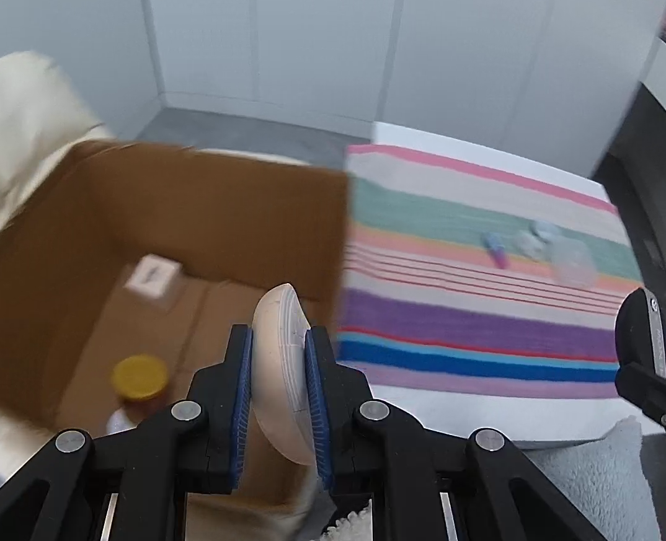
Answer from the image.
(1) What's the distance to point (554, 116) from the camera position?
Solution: roughly 112.0 cm
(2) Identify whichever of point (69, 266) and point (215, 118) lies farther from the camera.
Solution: point (215, 118)
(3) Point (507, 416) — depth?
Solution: roughly 39.8 cm
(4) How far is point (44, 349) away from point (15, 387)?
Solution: roughly 6.5 cm
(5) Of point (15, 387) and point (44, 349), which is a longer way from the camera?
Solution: point (44, 349)
